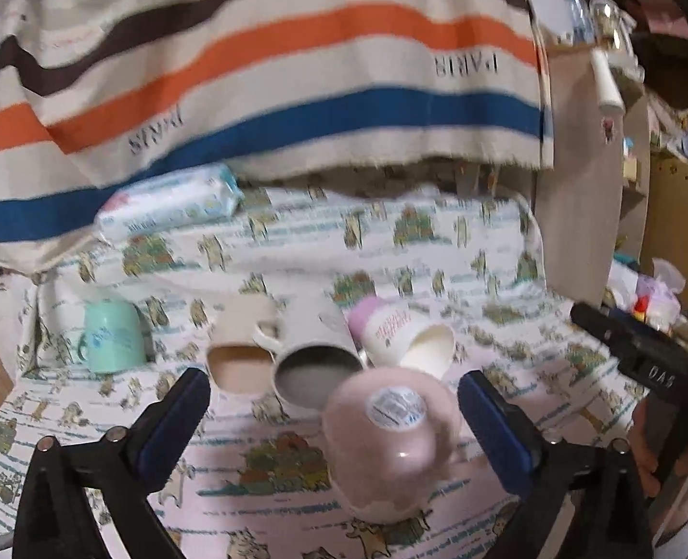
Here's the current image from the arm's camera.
the mint cup at 112,335 / the cat-print cloth at 261,503 distance: 27.3 cm
true distance the pink cup at 389,446 to pixel 112,224: 40.3 cm
lens-to-pink cup at 389,446 distance: 13.1 cm
the wipes pack at 170,207 depth from viewpoint: 32.5 cm
camera-to-mint cup at 112,335 distance: 28.1 cm
the hanging striped cloth at 285,84 distance from lens: 34.8 cm
depth reading for the white-and-pink cup at 401,340: 26.0 cm
the white mug at 314,364 observed depth: 32.1 cm
